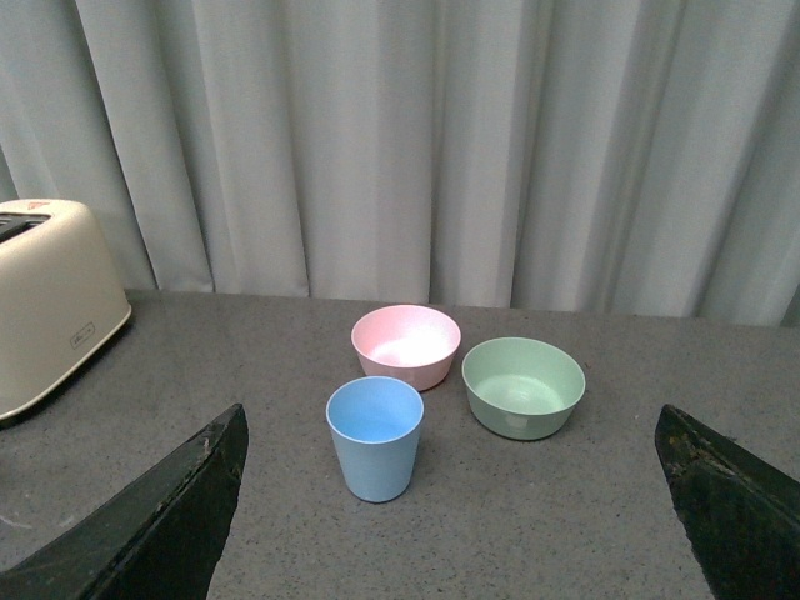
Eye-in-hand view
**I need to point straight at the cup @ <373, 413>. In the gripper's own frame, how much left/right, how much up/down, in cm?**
Move 3.3 cm to the left and 23.1 cm down.

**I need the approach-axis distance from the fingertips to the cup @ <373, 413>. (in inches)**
Close to 10.1 in.

